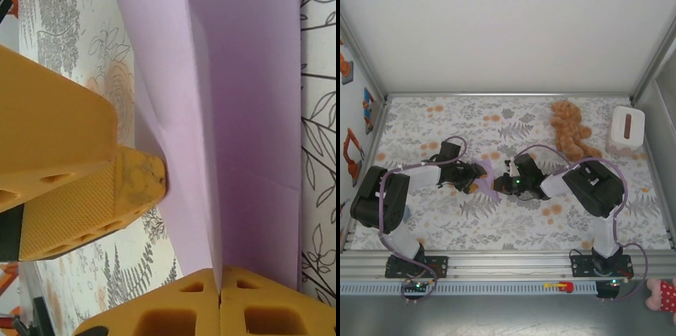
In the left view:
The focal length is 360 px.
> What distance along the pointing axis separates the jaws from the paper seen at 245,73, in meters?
~0.027 m
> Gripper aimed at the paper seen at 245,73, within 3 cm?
no
